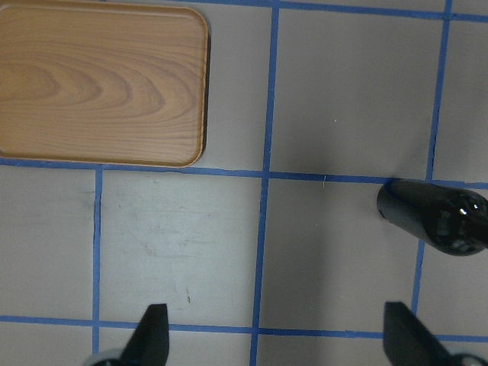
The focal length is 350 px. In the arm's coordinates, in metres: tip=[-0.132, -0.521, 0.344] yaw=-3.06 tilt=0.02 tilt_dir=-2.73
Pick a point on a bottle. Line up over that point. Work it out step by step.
Bottle: at (444, 216)
Spot straight below the gripper: (250, 200)
Error right in the picture ≈ 0.189 m
Error up in the picture ≈ 0.004 m
Picture right, in the arm's axes = (cos(yaw), sin(yaw)) = (cos(-3.06), sin(-3.06)) = (-0.997, -0.082)
Picture up, in the arm's axes = (-sin(yaw), cos(yaw)) = (0.082, -0.997)
Move = error right × picture right + error up × picture up = 0.189 × (-0.997, -0.082) + 0.004 × (0.082, -0.997) = (-0.188, -0.019) m
Goal = tip + move = (-0.132, -0.521) + (-0.188, -0.019) = (-0.320, -0.540) m
Distance to move = √((-0.188)² + (-0.019)²) = 0.189 m
Lined up to begin with (within 0.02 m)? 0.189 ≥ 0.02, so no
